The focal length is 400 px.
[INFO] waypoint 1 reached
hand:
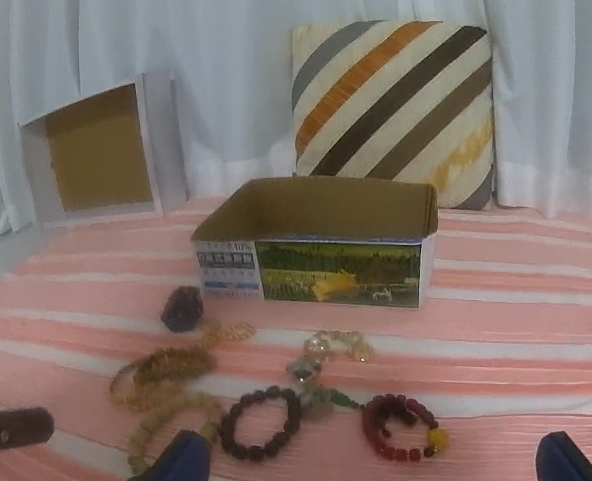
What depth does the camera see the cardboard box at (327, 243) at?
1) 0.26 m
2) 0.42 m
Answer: 2)
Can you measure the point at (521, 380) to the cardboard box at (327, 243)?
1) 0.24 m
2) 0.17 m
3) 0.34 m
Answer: 1)
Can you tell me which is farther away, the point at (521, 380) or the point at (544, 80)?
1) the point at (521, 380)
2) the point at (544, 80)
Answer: 2)
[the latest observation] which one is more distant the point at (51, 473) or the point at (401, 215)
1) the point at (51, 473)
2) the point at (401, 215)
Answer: 2)
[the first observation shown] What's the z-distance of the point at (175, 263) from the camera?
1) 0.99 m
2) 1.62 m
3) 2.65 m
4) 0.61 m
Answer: 4)
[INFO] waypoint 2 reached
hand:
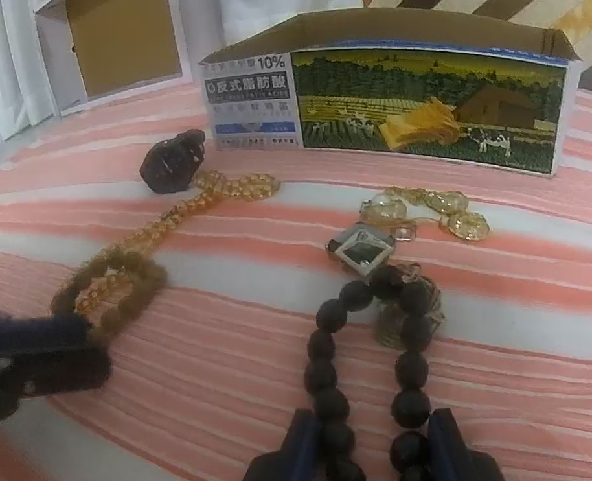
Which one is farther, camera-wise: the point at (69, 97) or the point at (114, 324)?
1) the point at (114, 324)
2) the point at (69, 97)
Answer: 2)
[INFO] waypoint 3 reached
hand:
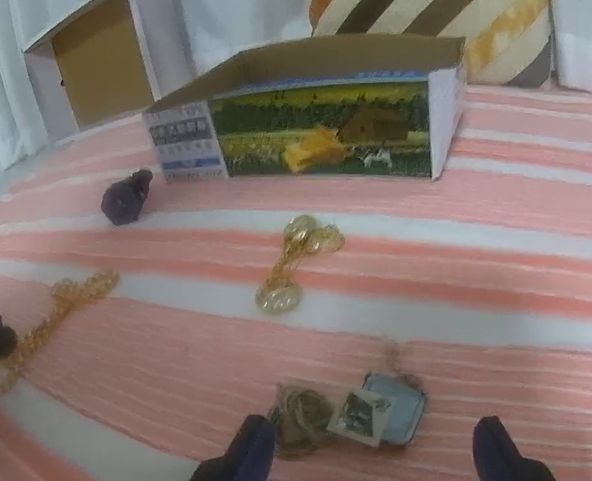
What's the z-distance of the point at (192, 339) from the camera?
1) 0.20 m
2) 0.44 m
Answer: 1)
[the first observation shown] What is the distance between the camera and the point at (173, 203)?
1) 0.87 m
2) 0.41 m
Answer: 1)
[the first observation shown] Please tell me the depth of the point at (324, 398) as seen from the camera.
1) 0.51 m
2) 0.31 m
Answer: 2)
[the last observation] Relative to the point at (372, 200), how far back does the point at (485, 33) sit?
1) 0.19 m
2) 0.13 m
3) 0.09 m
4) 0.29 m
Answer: 1)
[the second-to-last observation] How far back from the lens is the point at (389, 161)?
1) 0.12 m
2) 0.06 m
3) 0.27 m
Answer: 3)
